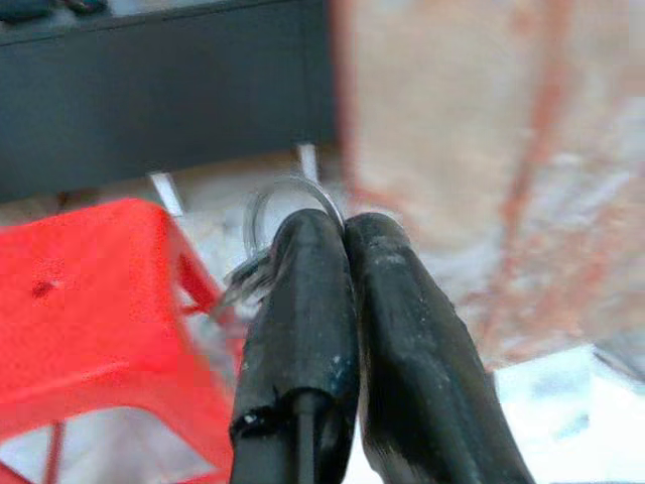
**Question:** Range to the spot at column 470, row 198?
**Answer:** 0.318 metres

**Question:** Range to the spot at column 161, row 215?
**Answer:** 0.538 metres

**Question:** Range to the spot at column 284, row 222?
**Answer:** 0.087 metres

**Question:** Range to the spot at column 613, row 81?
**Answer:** 0.277 metres

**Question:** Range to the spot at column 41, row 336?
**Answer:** 0.408 metres

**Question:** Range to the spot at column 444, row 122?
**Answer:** 0.265 metres

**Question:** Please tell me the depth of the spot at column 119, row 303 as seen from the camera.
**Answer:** 0.431 metres

